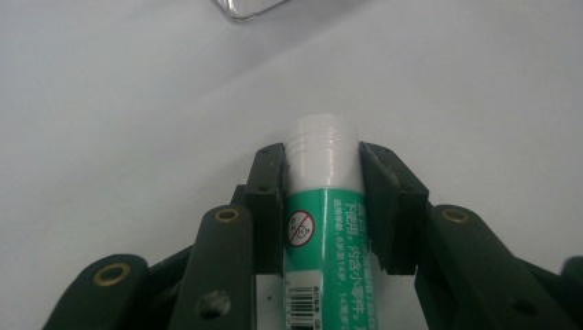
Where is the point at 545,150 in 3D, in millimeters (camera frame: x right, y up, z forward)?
(99, 6, 116)

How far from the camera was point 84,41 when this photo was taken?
5.66 inches

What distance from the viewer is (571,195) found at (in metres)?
0.11

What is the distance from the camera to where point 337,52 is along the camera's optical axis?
140mm

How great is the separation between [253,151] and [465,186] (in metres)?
0.08

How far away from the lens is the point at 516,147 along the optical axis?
0.12m

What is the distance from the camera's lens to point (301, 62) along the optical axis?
13.7 cm

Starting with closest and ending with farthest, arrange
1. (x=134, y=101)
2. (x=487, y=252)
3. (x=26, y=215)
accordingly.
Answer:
(x=487, y=252)
(x=26, y=215)
(x=134, y=101)

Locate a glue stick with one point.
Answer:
(323,227)

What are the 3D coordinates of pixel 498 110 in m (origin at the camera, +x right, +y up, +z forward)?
(0.087, 0.023, 0.125)

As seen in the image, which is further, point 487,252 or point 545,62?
point 545,62

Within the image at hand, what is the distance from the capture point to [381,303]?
3.63 inches

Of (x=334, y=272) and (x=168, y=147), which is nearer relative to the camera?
(x=334, y=272)

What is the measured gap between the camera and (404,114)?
0.12 metres

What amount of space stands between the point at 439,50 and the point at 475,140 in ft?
0.16

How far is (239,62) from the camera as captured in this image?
0.14m

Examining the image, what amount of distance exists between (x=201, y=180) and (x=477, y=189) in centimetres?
10.2

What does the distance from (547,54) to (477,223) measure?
12.7cm
